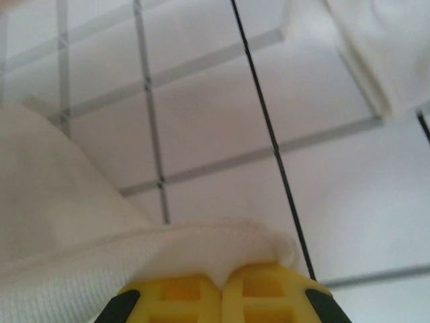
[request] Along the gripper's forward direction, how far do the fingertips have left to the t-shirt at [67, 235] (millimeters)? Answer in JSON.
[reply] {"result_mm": 111}
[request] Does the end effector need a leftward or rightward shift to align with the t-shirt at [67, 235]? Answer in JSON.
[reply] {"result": "left"}
